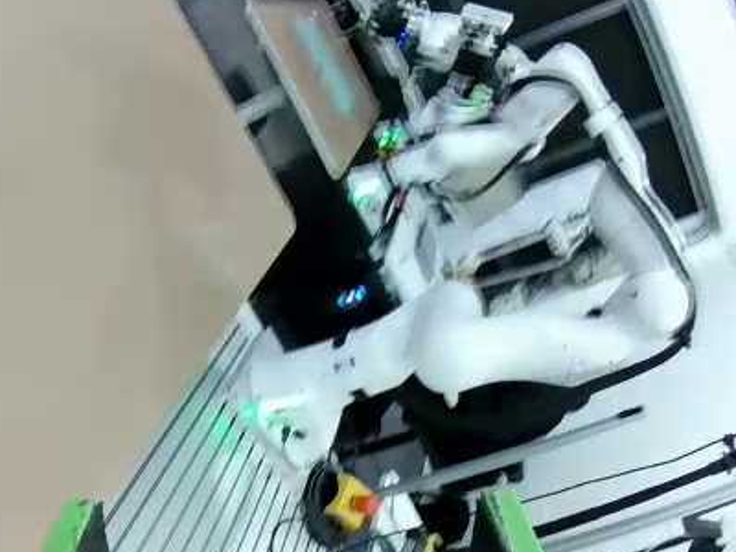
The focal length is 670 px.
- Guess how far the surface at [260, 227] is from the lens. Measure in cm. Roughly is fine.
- 104 cm
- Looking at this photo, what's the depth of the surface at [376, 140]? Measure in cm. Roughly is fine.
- 263 cm
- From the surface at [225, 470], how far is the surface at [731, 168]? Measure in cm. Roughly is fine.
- 367 cm
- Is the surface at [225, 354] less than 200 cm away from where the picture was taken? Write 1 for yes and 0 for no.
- 1
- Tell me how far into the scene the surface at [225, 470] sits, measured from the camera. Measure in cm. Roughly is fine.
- 95 cm
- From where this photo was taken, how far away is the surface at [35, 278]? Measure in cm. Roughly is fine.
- 55 cm
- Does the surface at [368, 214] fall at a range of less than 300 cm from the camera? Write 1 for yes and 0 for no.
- 1
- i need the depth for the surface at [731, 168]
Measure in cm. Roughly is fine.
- 357 cm
